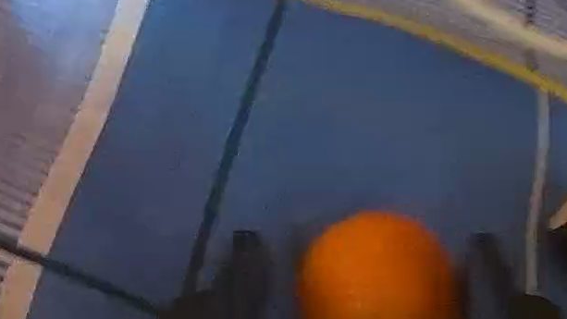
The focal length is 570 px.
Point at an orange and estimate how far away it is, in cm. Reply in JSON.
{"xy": [378, 298], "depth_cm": 11.0}
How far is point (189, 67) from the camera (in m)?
0.142
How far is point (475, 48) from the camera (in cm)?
19.1
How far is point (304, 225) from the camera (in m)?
0.139
